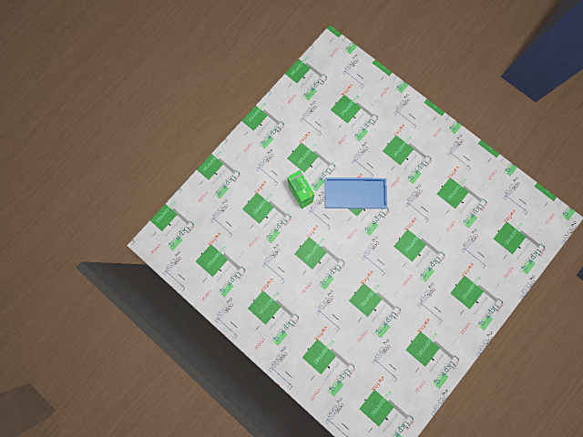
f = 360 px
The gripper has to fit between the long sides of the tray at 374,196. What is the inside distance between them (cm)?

7.6 centimeters.

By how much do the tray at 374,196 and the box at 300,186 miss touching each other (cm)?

3.4 centimeters.

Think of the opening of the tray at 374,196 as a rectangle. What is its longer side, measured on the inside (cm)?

16.4 centimeters.

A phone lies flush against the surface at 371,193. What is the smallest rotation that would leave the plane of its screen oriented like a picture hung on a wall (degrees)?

90°.

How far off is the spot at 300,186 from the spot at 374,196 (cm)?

24.1 centimeters.

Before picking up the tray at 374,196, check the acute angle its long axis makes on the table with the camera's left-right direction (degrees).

1°.

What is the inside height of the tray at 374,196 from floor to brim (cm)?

1.6 centimeters.

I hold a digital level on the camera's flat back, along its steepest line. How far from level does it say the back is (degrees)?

8°.

